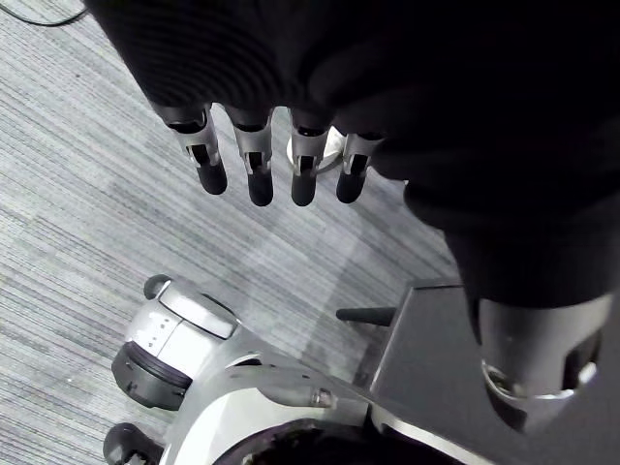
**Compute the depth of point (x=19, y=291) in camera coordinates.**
roughly 495 millimeters

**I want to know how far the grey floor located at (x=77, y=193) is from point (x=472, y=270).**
roughly 671 millimeters

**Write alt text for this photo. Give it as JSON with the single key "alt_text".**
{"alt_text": "View from a robot's wrist camera, with a black and silver robot hand above a grey streaked floor and white and black robot parts below."}

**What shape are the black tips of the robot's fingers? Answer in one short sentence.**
They are short cylinders with rounded ends.

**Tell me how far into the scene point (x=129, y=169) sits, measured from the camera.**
roughly 558 millimeters

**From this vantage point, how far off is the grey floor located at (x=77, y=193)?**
roughly 535 millimeters

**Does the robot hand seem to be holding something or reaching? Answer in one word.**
Reaching

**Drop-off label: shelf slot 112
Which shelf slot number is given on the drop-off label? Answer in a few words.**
Shelf slot 112

